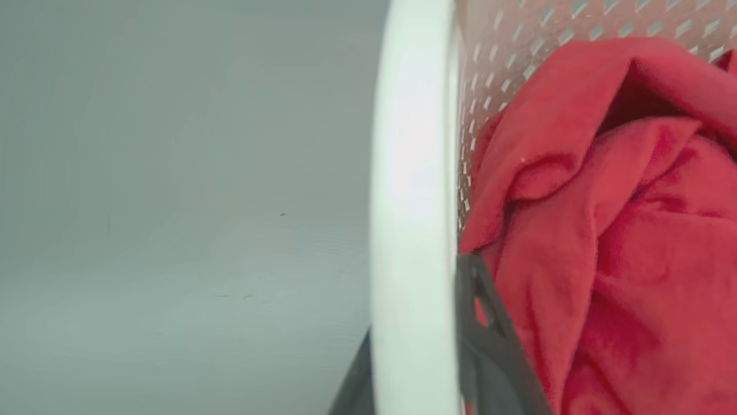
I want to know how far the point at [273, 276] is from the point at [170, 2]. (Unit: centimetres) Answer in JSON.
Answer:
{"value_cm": 26.1}
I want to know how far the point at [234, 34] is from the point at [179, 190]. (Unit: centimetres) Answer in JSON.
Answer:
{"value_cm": 14.5}
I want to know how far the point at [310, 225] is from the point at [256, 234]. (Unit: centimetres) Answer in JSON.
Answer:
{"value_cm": 5.1}
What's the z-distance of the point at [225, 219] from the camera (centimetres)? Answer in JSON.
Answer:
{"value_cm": 38.8}
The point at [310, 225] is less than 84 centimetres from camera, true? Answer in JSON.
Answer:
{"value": true}
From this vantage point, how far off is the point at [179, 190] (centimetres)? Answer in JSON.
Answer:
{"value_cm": 39.8}
